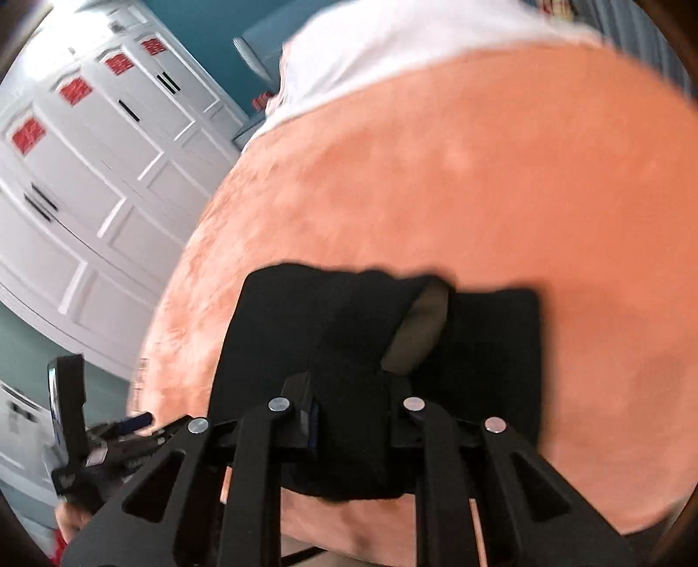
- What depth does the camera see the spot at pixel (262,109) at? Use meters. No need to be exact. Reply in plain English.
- The spot at pixel (262,109) lies at roughly 1.77 m from the camera.
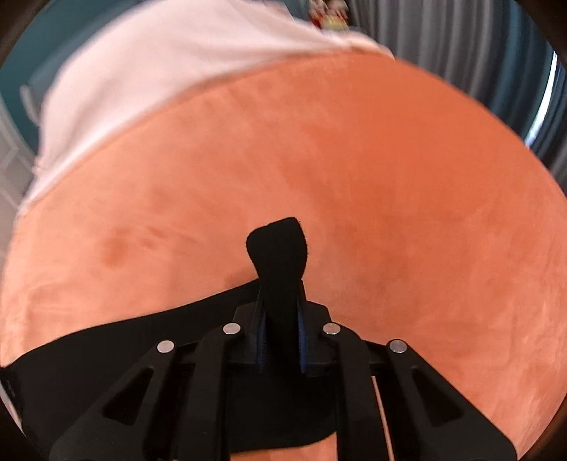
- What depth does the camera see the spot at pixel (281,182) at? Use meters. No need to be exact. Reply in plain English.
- The spot at pixel (281,182) lies at roughly 0.22 m from the camera.
